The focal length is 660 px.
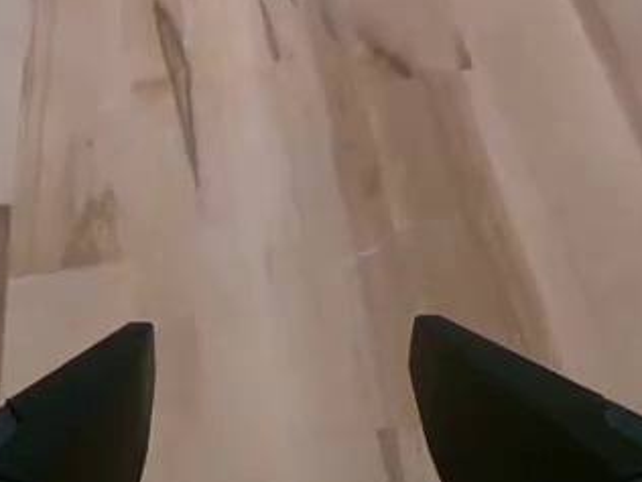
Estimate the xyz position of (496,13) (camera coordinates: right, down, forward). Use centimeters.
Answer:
(6.8, -9.0, 26.9)

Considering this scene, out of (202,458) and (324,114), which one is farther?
(324,114)

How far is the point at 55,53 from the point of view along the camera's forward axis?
265mm

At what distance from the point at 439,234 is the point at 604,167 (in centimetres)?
6.2

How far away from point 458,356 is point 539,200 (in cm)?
15.1

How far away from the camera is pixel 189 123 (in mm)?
248

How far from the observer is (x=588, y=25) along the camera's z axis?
0.27 m

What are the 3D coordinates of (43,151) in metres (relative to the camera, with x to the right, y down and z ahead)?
(-0.107, -0.035, 0.243)

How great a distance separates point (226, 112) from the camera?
249mm

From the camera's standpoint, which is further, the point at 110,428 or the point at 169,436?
the point at 169,436

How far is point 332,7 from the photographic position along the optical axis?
0.27 meters

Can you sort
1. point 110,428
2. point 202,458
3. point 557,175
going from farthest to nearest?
point 557,175 > point 202,458 > point 110,428

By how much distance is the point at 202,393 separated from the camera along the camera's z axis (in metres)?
0.20

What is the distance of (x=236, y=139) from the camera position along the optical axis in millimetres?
244

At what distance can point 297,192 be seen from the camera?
0.23m

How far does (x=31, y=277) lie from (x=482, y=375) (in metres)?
0.18

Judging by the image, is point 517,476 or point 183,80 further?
point 183,80

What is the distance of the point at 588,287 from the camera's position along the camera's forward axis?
0.710ft

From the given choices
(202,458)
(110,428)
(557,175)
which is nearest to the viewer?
(110,428)

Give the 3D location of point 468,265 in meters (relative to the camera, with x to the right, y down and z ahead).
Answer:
(0.046, 0.008, 0.220)

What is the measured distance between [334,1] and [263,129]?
0.229 feet

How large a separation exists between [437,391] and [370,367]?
0.10 meters

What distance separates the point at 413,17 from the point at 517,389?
21.8 centimetres
